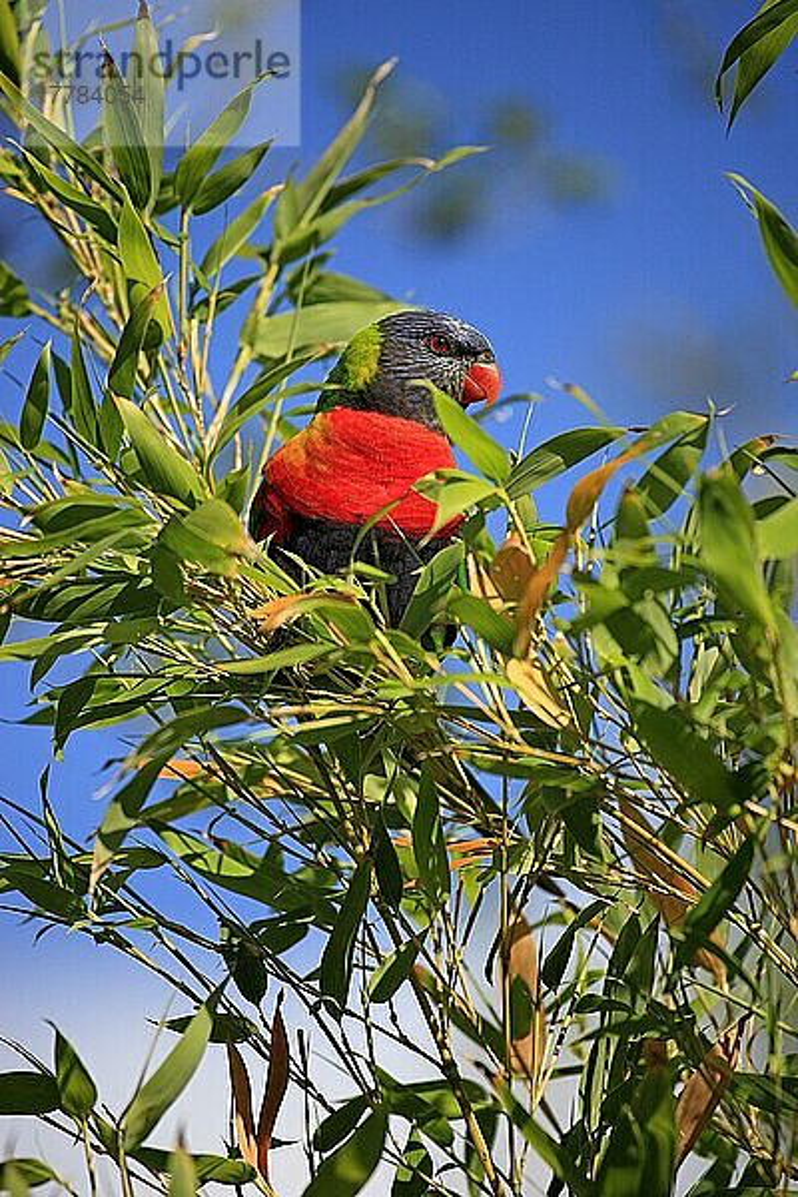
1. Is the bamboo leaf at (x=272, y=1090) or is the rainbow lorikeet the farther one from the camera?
The rainbow lorikeet.
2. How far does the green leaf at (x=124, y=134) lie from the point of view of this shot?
87.5 centimeters.
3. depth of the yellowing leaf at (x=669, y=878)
71.0 centimeters.
